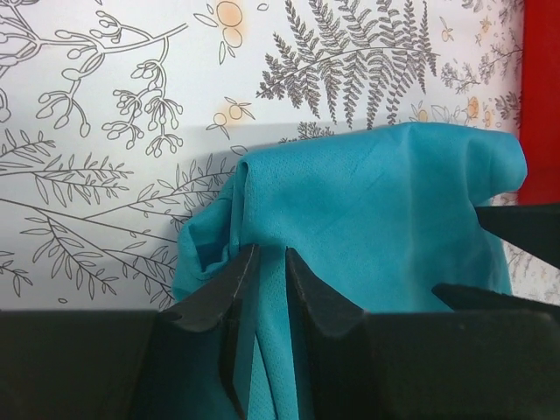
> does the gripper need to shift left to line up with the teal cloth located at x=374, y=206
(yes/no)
no
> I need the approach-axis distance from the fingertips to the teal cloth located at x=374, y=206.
48 millimeters
